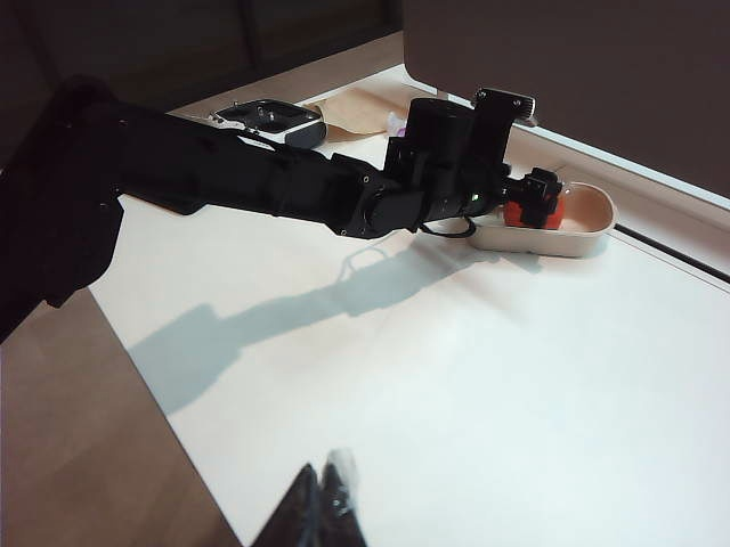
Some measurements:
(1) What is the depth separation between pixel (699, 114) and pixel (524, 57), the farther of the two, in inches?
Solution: 6.4 in
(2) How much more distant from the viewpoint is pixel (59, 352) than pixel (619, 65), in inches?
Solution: 33.3 in
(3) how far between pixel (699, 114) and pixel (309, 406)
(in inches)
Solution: 22.9 in
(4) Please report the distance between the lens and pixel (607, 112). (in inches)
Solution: 29.1 in
